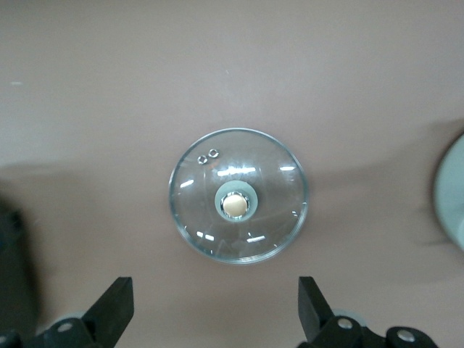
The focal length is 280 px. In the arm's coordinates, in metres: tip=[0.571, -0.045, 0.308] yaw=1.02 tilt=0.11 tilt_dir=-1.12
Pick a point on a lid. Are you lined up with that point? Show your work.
Lid: pixel (238, 194)
Spot straight below the gripper: (238, 183)
Error right in the image ~ 0.000 m
Error up in the image ~ -0.017 m
Image right, in the arm's axes = (cos(yaw), sin(yaw)) = (cos(1.02), sin(1.02)) = (0.523, 0.852)
Image up, in the arm's axes = (-sin(yaw), cos(yaw)) = (-0.852, 0.523)
Move = error right * image right + error up * image up = 0.000 * (0.523, 0.852) + (-0.017) * (-0.852, 0.523) = (0.014, -0.009) m
Target = tip + move = (0.571, -0.045) + (0.014, -0.009) = (0.585, -0.054) m
Distance to move = sqrt(0.014**2 + (-0.009)**2) = 0.017 m
Lined up (within 0.02 m)? 0.017 < 0.02, so yes
